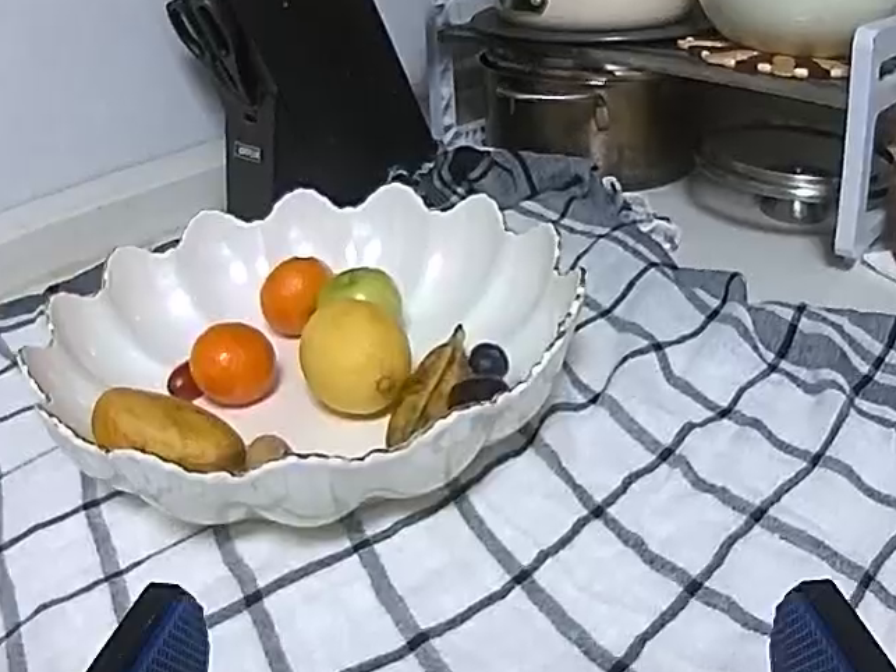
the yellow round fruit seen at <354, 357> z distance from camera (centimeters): 40
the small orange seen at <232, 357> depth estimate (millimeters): 425
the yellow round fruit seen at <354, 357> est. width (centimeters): 6
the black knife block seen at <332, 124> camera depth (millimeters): 631
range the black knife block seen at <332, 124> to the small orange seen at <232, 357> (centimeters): 27
